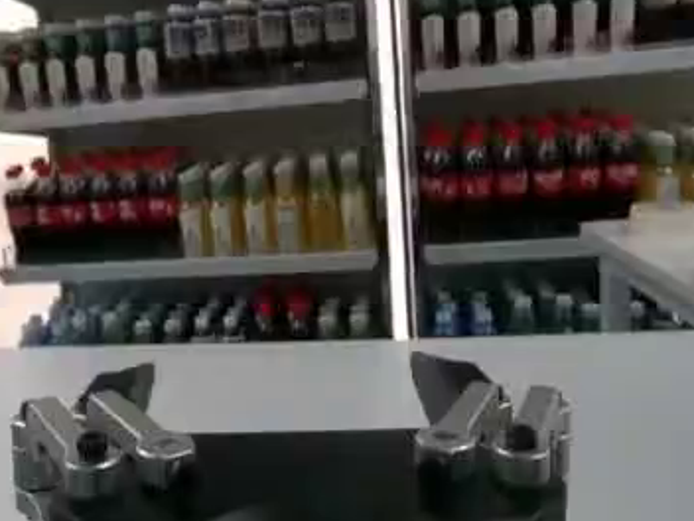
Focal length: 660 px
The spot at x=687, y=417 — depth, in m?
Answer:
0.497 metres
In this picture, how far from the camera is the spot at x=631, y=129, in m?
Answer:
1.366 metres
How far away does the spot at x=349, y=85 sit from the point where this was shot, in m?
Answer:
1.364 metres
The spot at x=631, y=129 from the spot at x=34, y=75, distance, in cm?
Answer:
129.3 centimetres
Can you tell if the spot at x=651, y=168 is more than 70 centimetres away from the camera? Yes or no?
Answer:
yes
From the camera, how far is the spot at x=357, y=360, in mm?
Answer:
629 millimetres
